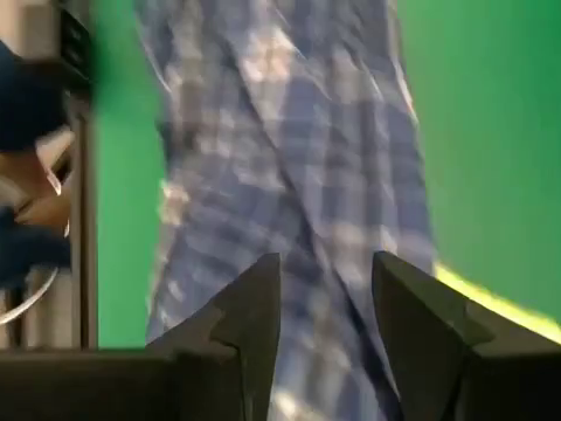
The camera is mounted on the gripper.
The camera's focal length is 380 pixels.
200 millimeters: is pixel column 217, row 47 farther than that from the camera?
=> Yep
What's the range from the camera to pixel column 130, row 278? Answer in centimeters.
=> 28.4
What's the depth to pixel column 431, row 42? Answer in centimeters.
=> 30.0
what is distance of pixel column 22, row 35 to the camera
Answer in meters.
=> 0.254
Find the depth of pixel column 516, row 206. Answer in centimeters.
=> 27.6
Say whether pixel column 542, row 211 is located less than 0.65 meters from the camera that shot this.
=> Yep
